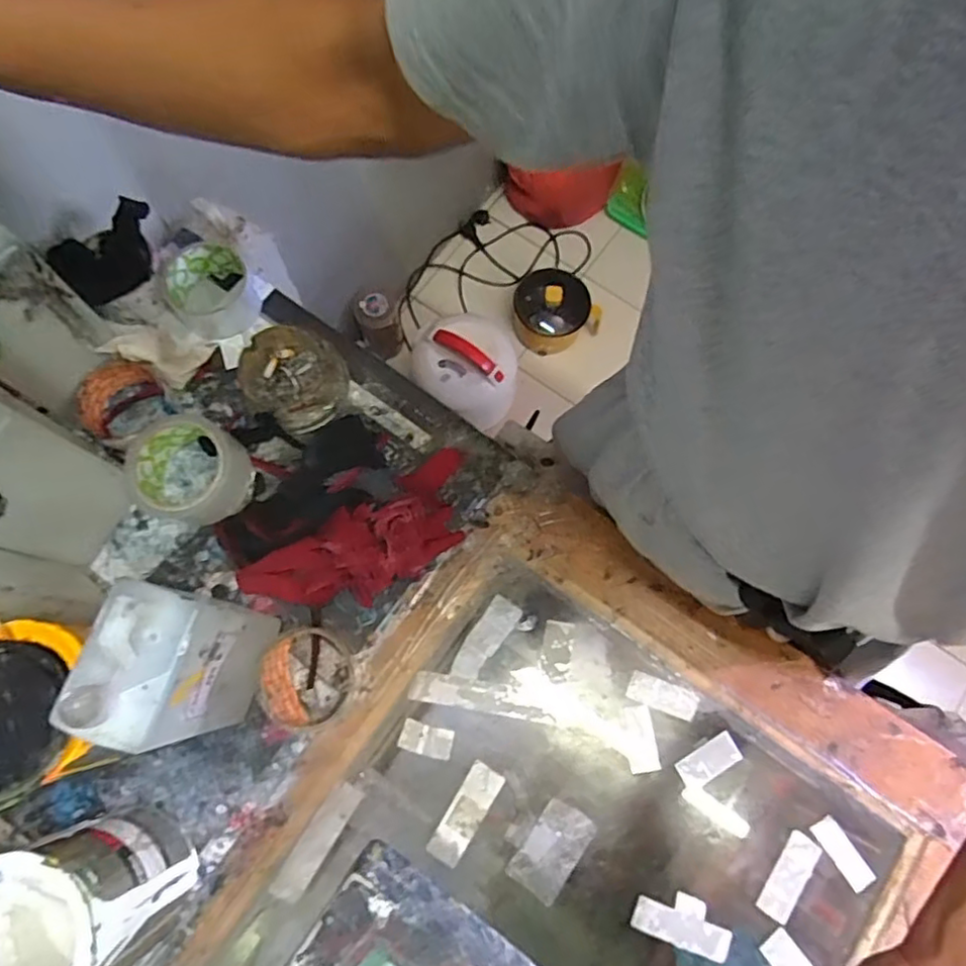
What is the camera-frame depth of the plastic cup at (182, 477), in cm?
60.1
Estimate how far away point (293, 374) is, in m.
0.618
